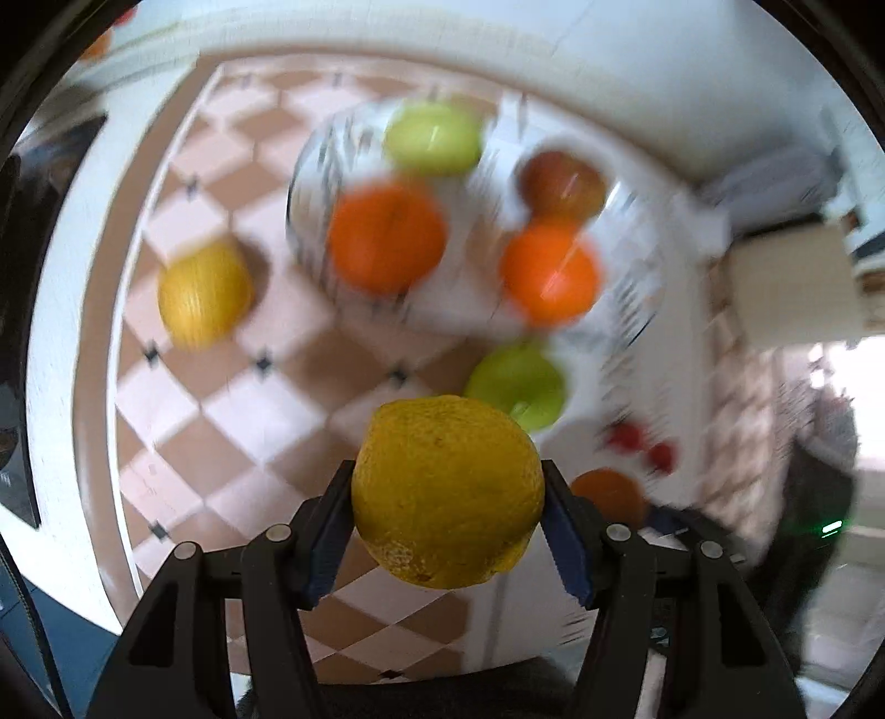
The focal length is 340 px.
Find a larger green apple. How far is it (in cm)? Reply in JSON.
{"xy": [518, 384], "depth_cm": 17.5}
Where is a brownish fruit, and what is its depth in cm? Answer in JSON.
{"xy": [562, 185], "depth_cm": 17.5}
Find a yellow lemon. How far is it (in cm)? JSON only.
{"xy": [448, 490], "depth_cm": 8.1}
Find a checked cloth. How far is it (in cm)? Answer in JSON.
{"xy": [233, 398], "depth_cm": 17.2}
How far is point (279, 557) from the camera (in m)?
0.066
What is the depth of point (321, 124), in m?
0.186
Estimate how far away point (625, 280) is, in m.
0.244
